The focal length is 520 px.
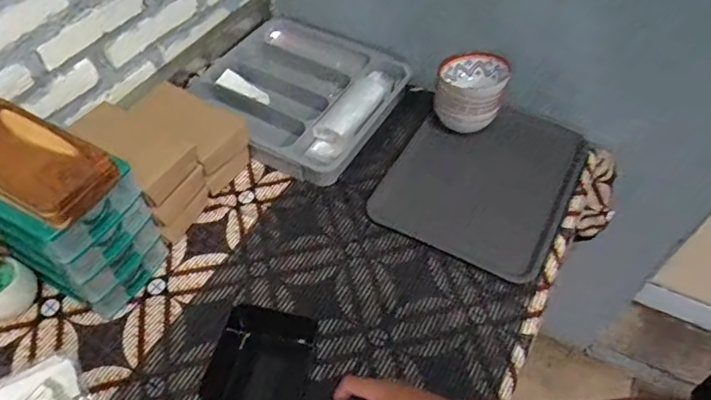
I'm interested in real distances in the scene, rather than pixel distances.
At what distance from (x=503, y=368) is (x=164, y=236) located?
1.745 ft

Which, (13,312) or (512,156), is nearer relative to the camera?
(13,312)

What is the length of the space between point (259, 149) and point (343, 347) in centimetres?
37.9

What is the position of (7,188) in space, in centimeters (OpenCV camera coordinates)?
(-39.1, -1.3, 58.6)

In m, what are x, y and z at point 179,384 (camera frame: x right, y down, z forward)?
(-0.233, 0.244, 0.688)

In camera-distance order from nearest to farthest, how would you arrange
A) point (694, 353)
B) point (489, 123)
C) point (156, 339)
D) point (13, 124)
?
point (13, 124)
point (156, 339)
point (489, 123)
point (694, 353)

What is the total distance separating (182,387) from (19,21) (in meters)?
0.54

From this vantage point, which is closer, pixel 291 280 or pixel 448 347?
pixel 448 347

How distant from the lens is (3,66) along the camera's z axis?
2.323 feet

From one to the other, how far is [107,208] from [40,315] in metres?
0.23

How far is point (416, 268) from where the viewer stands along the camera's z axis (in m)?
0.80

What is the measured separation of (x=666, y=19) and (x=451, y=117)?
1.224 ft

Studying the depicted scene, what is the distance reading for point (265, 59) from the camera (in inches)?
42.36

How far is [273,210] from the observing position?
34.84 inches

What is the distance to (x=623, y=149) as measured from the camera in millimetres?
984

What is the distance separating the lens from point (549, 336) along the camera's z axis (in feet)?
5.38

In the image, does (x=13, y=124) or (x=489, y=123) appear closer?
(x=13, y=124)

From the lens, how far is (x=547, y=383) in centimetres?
168.1

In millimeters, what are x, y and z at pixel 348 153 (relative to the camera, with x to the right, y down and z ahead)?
(-13, -84, 939)

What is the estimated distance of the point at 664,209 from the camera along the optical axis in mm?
1114

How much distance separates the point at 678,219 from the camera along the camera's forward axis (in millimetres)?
1159

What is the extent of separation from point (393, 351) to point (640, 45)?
2.406 feet

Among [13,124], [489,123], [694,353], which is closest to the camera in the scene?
[13,124]
